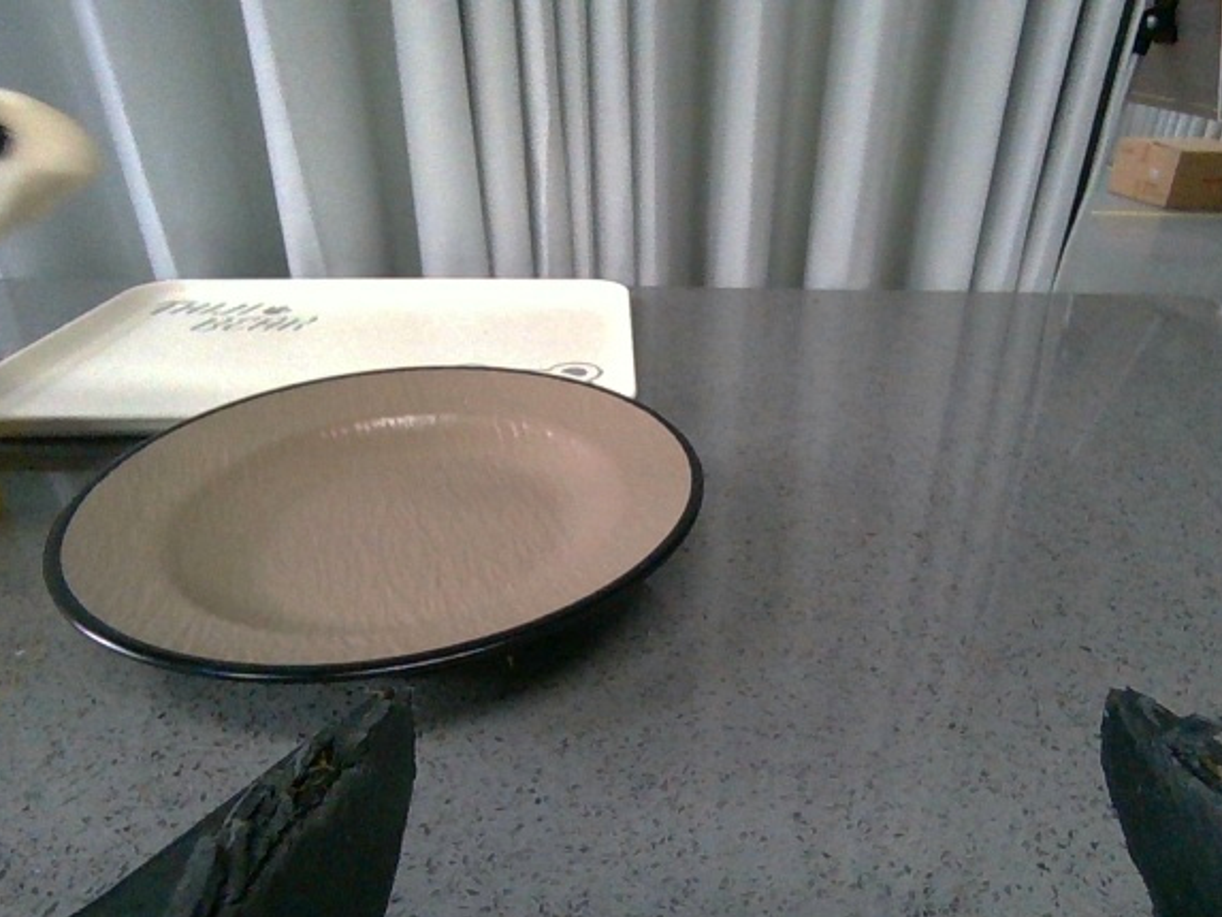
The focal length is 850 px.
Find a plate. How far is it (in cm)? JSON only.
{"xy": [391, 521], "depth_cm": 33.9}
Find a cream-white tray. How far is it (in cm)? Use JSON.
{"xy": [171, 350], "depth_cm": 56.1}
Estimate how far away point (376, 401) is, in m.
0.381
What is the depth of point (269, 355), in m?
0.554
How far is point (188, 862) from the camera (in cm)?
6.9
